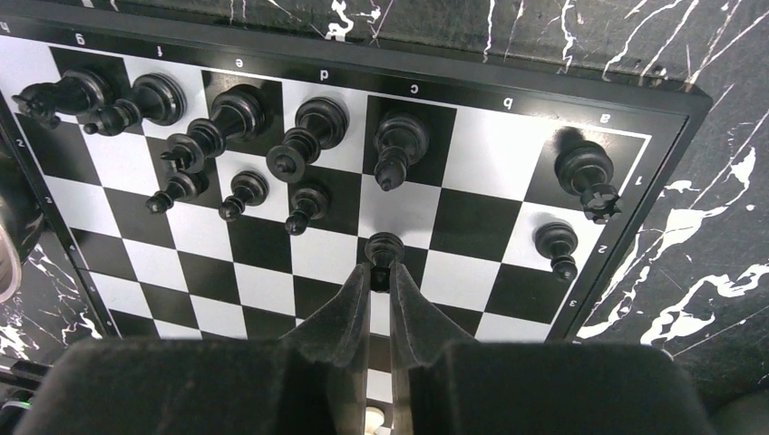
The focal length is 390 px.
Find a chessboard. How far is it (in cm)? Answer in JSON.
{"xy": [190, 275], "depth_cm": 21.2}
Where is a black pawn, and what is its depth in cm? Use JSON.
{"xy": [249, 186], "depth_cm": 16.1}
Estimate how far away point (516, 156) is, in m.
0.140
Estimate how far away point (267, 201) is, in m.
0.172
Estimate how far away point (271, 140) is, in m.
0.154
